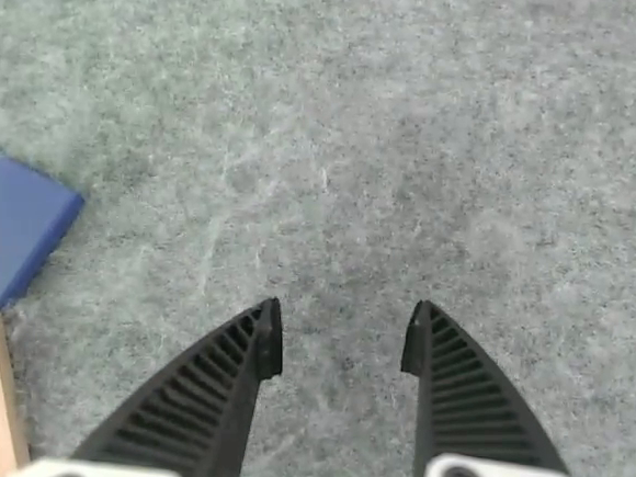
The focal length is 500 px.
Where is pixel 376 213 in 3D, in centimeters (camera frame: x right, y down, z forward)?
(2.3, -1.0, 19.8)

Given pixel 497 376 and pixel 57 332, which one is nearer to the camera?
pixel 497 376

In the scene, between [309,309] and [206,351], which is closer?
[206,351]

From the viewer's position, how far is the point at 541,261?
199 millimetres

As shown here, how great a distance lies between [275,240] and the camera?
0.624 ft

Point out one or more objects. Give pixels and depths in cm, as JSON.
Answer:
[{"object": "dark-blue triangle", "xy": [19, 219], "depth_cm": 17.7}]

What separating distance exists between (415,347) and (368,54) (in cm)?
14.6

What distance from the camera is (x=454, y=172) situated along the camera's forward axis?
207 mm

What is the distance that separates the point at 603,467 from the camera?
0.174m

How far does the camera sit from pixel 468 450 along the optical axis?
84mm

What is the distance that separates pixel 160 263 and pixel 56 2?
0.429ft

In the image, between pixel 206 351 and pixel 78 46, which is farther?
pixel 78 46

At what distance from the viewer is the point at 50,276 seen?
18.0cm

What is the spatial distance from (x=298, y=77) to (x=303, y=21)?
0.098 ft

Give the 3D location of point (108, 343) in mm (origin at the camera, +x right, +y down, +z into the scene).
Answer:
(-74, 37, 174)

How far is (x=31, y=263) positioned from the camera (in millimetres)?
175

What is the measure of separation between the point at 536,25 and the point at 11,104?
231mm

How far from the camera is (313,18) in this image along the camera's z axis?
0.736 feet
